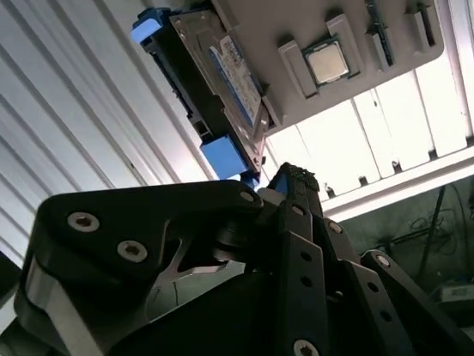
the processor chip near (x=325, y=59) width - 3.1 centimetres
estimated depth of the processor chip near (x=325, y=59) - 31.2 centimetres
